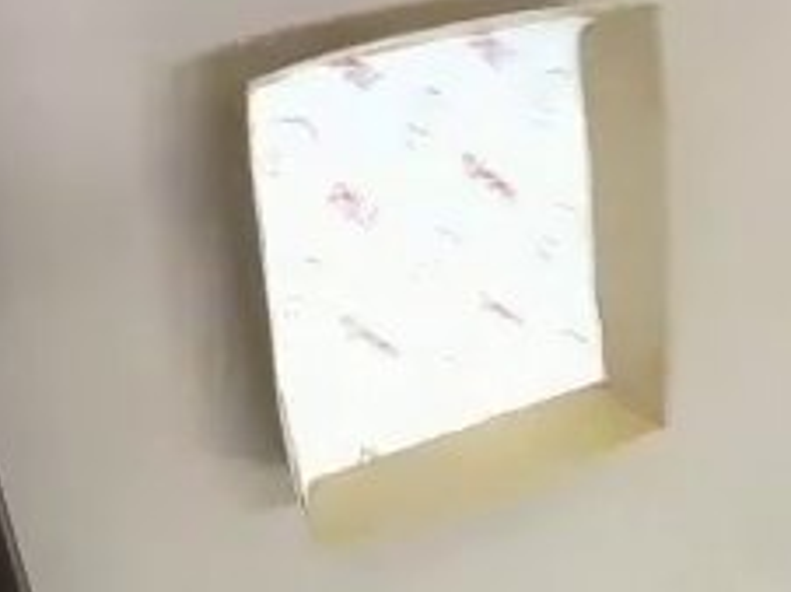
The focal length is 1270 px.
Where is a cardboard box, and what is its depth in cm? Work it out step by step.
Location: (460, 180)
Endpoints: (446, 30), (502, 499)
Span in the image = √((502 - 446)² + (499 - 30)²) = 472 px
Physical span ≈ 14.7 cm
Depth = focal length · physical span / span in the image = 1270 · 14.7 / 472 = 39.6 cm
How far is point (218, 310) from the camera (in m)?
0.361
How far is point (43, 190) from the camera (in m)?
0.329
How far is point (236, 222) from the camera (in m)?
0.354
